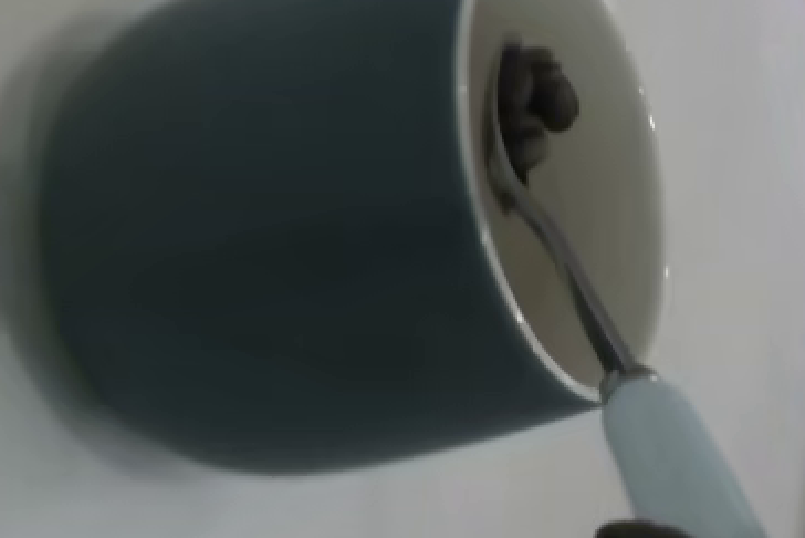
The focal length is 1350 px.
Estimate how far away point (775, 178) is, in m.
0.679
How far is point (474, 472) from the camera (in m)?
0.380
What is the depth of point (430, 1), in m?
0.215
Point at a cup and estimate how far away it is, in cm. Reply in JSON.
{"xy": [293, 286], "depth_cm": 21.9}
